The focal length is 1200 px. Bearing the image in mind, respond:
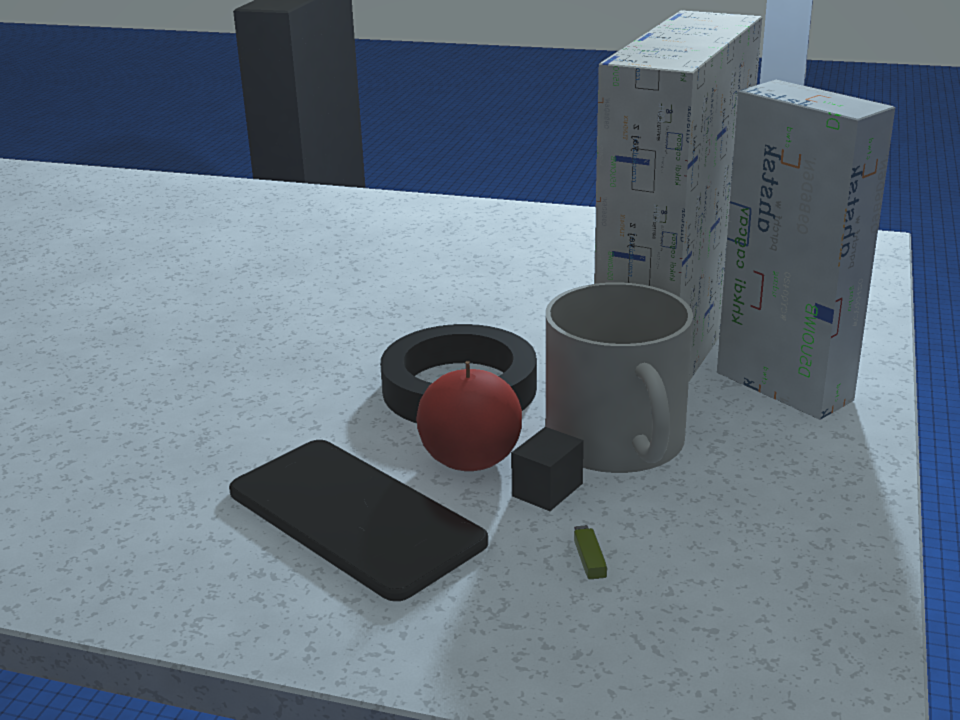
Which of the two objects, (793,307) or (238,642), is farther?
(793,307)

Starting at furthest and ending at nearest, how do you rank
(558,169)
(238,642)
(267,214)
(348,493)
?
(558,169) > (267,214) > (348,493) > (238,642)

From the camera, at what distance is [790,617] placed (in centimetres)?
61.9

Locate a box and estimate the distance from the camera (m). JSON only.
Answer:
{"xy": [672, 159], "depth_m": 0.736}

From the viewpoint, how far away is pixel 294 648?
0.607 meters

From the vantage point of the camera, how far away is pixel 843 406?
2.637 ft

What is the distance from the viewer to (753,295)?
2.626ft

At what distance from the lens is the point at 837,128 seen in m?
0.708

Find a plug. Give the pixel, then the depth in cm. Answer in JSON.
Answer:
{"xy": [590, 552], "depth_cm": 65.8}

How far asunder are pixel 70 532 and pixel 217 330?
264mm

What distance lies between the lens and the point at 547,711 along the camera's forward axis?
0.564 m

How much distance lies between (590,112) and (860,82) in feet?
3.683

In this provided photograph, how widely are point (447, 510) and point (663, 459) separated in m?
0.145

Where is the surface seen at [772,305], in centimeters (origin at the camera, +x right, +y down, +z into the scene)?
(19.2, -3.6, 79.0)

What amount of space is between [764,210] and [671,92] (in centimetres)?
10.7

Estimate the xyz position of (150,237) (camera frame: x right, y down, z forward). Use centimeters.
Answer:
(-30.4, -11.3, 110.6)

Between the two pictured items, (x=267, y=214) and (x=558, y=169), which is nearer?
(x=267, y=214)

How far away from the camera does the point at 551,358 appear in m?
0.737

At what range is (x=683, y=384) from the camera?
73.7 centimetres
